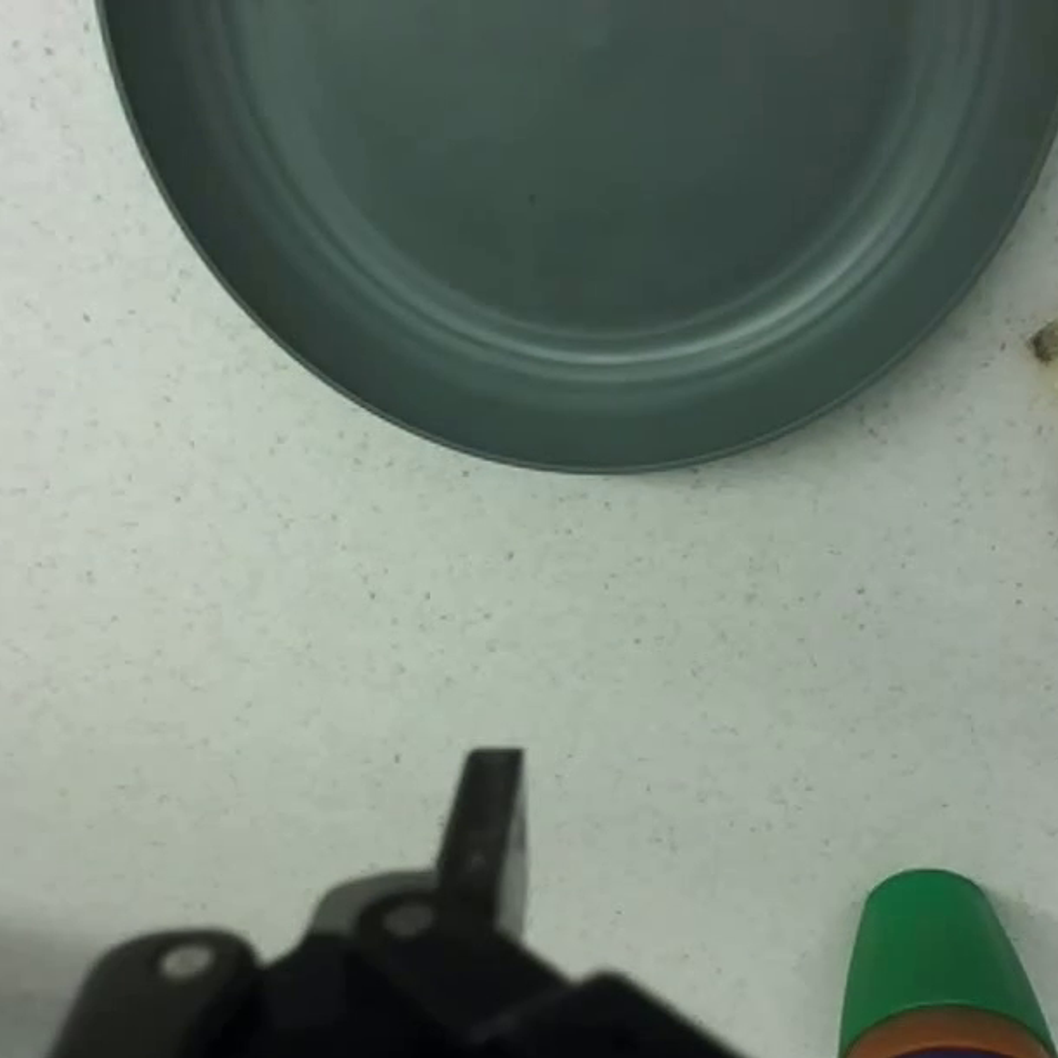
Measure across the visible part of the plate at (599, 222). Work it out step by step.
True size ≈ 22.8 cm
Edge pixels: (191, 235), (1003, 235)
Size in the image = 1003 - 191 = 812 px
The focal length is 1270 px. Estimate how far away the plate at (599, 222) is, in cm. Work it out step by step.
Distance = focal length × true size / size in the image = 1270 × 22.8 / 812 = 35.7 cm
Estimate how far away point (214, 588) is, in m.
0.47
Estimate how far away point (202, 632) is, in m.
0.48
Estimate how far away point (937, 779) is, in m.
0.48
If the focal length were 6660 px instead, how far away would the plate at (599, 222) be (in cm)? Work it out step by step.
Distance = focal length × true size / size in the image = 6660 × 22.8 / 812 = 187.0 cm
